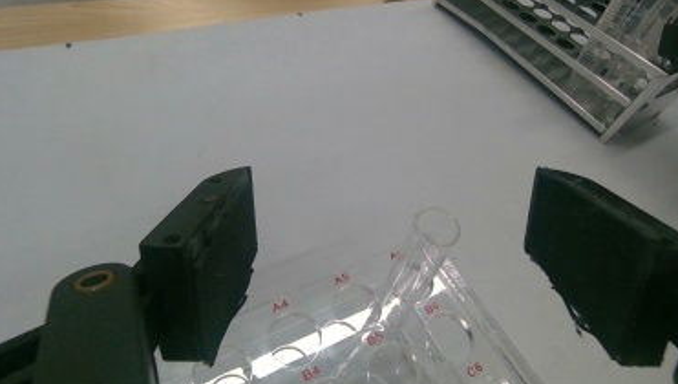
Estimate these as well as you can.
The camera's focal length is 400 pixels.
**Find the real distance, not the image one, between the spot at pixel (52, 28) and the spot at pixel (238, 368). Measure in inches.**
14in.

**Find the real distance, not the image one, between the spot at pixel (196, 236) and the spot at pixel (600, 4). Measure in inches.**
16in.

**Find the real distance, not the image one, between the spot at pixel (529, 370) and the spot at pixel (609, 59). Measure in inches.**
10in.

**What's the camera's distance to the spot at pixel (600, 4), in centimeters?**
34cm.

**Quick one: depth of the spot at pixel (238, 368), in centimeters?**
19cm.

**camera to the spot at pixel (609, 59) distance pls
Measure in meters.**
0.32m.

